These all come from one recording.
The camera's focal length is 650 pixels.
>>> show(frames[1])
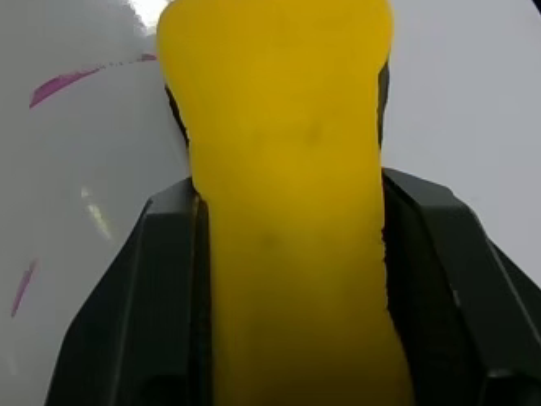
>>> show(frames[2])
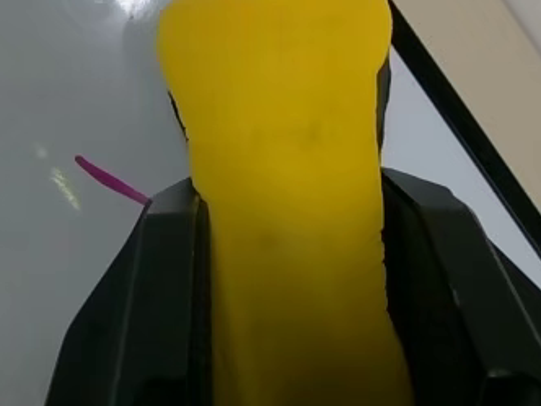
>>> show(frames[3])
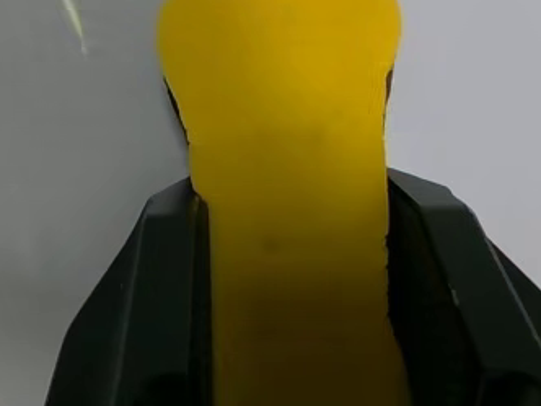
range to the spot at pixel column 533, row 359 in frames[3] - 2.5 inches
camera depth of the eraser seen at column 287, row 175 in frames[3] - 3.3 inches
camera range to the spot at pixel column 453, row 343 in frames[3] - 2.8 inches
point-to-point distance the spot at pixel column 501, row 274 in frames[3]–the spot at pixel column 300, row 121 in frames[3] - 1.2 inches
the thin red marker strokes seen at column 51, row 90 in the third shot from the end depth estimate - 4.5 inches
